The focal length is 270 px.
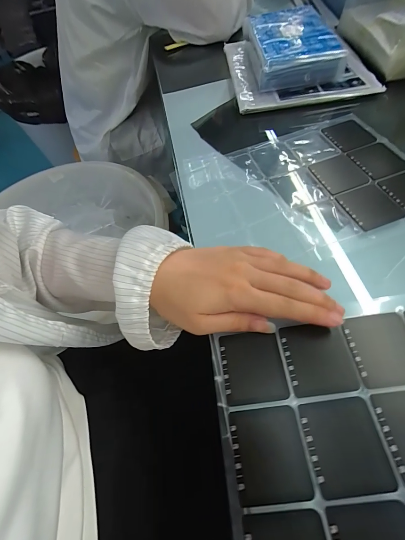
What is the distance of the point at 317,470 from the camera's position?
0.587ft

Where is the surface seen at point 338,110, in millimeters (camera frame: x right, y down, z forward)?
(210, -246, 407)

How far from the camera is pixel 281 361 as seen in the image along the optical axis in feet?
0.715

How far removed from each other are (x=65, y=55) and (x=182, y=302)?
790 mm

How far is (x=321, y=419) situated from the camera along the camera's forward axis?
0.635 ft

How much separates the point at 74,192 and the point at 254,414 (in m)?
0.764

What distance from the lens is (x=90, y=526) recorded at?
232 millimetres

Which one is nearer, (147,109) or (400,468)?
(400,468)

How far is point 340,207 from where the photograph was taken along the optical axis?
0.292 meters

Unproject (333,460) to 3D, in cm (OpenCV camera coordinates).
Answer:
(8.9, 13.0, 18.0)

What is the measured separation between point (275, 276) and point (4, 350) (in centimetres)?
23.2

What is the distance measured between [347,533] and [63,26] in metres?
0.967

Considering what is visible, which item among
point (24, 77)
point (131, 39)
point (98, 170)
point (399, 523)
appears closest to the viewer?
point (399, 523)

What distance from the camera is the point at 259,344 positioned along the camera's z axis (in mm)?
227

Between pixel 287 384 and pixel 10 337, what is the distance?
0.224 meters

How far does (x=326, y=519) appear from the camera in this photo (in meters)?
0.166

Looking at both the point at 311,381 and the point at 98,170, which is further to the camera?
the point at 98,170

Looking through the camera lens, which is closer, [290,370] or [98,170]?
[290,370]

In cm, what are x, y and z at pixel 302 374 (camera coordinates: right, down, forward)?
(8.0, 8.4, 21.1)

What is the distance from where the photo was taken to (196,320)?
217mm

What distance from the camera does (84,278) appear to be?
27.1 centimetres

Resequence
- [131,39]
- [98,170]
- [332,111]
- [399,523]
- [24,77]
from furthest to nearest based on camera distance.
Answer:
[24,77] → [98,170] → [131,39] → [332,111] → [399,523]

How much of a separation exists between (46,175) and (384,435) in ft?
2.913
